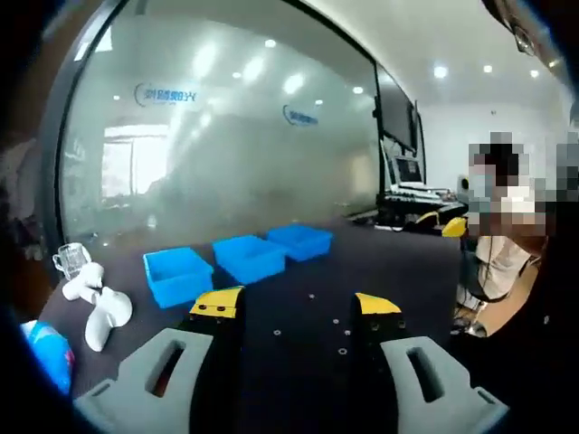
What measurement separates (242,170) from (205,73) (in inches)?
17.00

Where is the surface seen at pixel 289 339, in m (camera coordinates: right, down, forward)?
(-0.008, 0.167, 0.207)

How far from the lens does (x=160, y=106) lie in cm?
46.7

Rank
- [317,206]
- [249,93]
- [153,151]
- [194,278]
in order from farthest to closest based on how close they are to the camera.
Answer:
[317,206]
[249,93]
[153,151]
[194,278]

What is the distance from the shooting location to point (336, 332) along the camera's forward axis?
216 millimetres

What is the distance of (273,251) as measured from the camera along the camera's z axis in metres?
0.39

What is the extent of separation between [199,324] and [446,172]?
12.897ft

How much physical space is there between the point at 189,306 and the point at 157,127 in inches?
22.26

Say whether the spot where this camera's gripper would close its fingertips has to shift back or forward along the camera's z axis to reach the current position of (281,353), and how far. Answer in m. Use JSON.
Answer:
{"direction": "forward", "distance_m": 0.058}

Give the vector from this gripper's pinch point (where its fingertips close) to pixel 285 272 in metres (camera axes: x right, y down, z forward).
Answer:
(-0.019, 0.089, 0.289)

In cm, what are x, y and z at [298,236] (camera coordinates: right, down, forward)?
(1.3, 8.6, 62.3)

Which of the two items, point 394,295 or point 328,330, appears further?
point 394,295

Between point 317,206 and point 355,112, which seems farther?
point 355,112

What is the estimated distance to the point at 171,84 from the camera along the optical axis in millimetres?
470

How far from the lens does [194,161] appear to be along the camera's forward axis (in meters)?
0.59

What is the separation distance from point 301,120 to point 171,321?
92.4 centimetres

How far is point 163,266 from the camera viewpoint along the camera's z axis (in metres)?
0.35

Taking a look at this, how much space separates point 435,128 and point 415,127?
2570mm

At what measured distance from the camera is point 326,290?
1.078 ft

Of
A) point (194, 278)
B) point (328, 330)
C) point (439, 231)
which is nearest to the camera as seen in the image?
point (328, 330)

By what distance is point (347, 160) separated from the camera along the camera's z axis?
114.0 centimetres

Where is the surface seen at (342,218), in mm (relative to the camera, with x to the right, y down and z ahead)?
(260, 46, 1031)

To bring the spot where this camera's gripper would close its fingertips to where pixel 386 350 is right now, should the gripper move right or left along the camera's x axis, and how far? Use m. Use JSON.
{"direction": "right", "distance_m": 0.035}

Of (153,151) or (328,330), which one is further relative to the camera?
(153,151)

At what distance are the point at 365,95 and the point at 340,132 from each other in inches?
21.72

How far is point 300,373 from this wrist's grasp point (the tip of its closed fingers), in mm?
127

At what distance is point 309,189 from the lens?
0.95 metres
